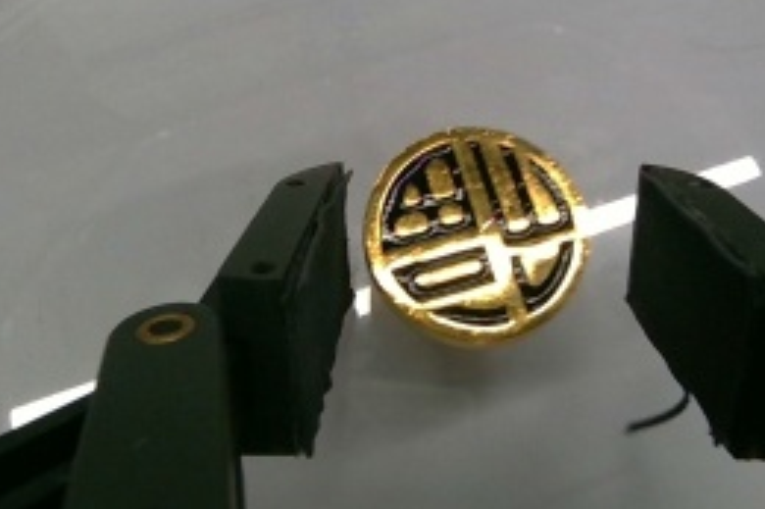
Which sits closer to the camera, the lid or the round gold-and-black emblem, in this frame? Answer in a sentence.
Between the lid and the round gold-and-black emblem, the one more in the foreground is the round gold-and-black emblem.

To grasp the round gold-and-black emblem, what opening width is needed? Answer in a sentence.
The real-world width of the round gold-and-black emblem is close to 32mm.

